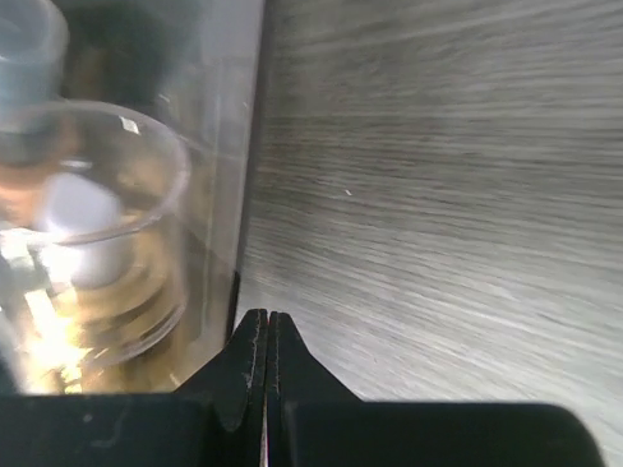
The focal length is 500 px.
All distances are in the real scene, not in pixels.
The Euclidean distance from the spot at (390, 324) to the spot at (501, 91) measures 0.11 m.
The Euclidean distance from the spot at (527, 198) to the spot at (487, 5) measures 0.05 m.
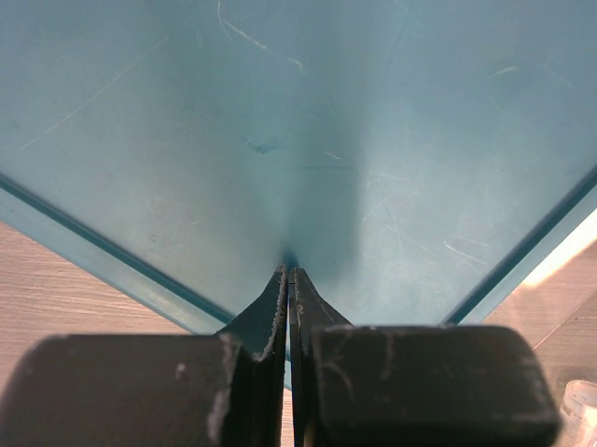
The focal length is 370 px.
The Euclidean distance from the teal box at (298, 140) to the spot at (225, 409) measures 0.12 m.
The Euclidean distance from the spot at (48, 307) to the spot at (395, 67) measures 0.37 m.
